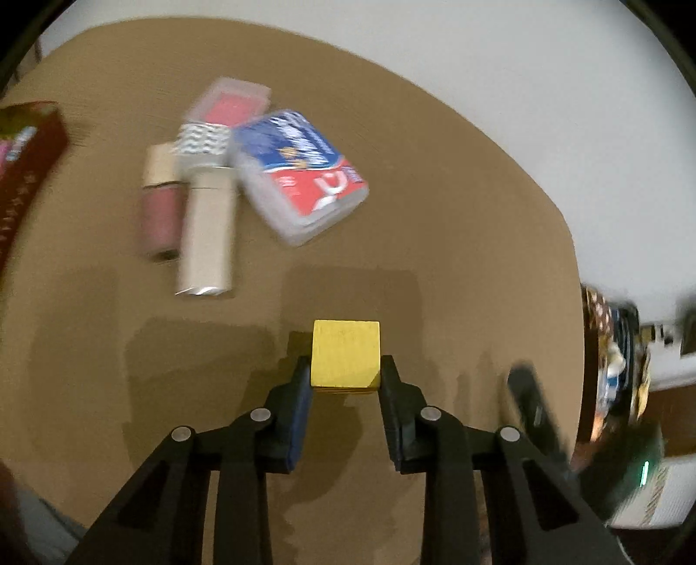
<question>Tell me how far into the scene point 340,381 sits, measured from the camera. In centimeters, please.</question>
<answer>10.7 centimeters</answer>
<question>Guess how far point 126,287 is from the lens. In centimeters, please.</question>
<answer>13.0 centimeters</answer>
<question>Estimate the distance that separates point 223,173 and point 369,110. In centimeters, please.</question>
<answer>20.2 centimeters</answer>
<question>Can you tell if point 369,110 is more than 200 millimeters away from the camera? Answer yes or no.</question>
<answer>yes</answer>
